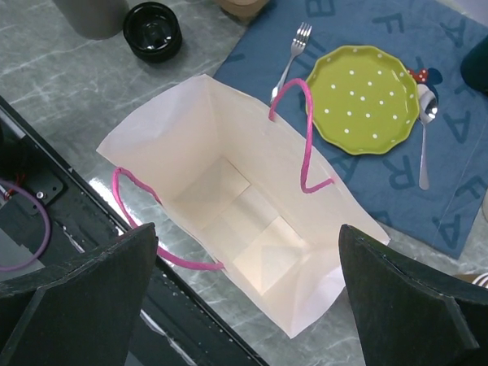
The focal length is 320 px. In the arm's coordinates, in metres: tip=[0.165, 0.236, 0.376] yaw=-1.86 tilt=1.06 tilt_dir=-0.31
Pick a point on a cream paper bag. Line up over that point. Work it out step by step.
Cream paper bag: pixel (220, 164)
Spot straight below the gripper: (252, 246)
Gap right in the picture ~ -0.054 m
Gap up in the picture ~ 0.134 m
Picture right, in the arm's axes = (cos(yaw), sin(yaw)) = (cos(-1.86), sin(-1.86)) = (-0.285, -0.958)
Picture up, in the arm's axes = (-sin(yaw), cos(yaw)) = (0.958, -0.285)
Move = gap right * picture right + gap up * picture up = -0.054 * (-0.285, -0.958) + 0.134 * (0.958, -0.285) = (0.144, 0.014) m
New position = tip + move = (0.165, 0.236) + (0.144, 0.014) = (0.309, 0.250) m
Distance to move = sqrt(0.144**2 + 0.014**2) = 0.145 m
Lined up before the move (within 0.02 m)? 0.145 >= 0.02, so no
